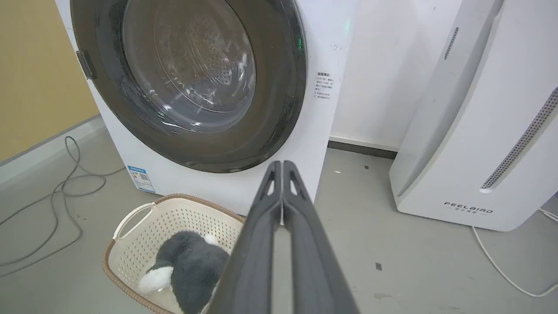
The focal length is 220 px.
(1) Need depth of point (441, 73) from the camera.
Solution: Somewhere near 0.571 m.
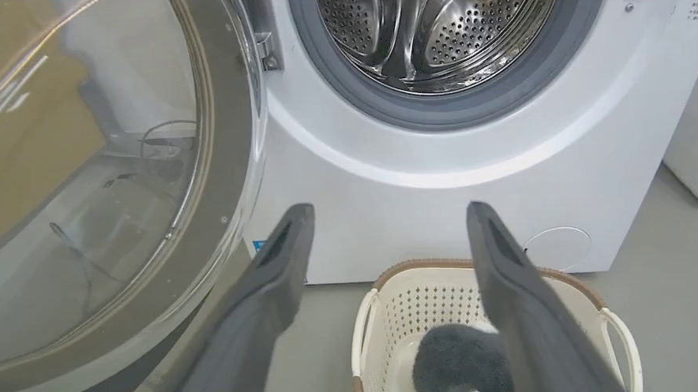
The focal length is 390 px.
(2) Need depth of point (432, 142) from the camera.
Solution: Somewhere near 0.505 m.
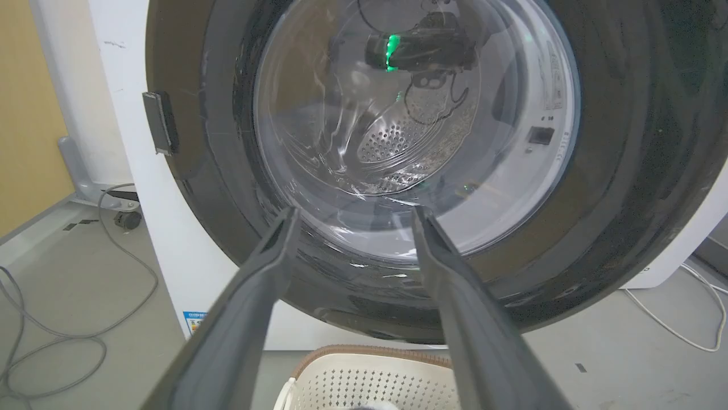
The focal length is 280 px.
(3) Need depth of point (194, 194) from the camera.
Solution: Somewhere near 0.314 m.
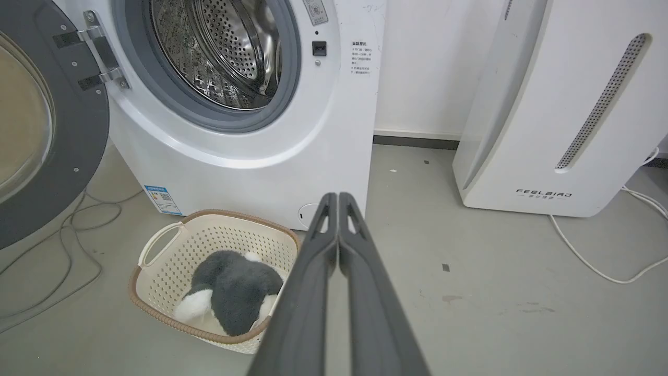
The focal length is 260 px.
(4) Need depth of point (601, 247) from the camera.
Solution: Somewhere near 0.645 m.
